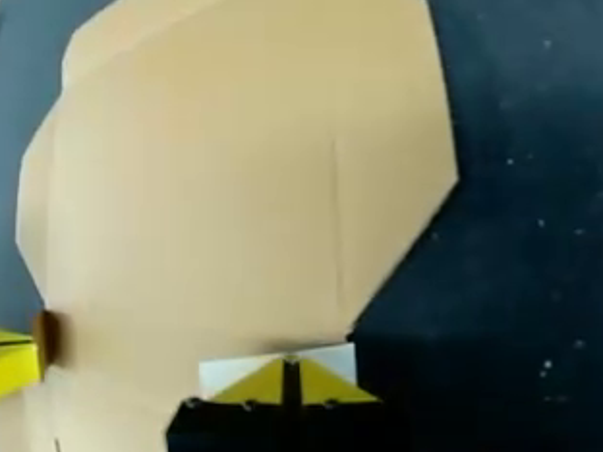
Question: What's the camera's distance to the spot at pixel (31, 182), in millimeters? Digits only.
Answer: 230

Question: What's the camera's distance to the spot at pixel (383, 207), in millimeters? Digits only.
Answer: 115

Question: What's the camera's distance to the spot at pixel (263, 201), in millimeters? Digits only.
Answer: 136

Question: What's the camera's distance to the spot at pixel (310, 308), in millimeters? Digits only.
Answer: 124

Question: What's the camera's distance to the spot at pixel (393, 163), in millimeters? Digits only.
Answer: 114

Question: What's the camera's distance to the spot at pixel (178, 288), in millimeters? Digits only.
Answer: 152

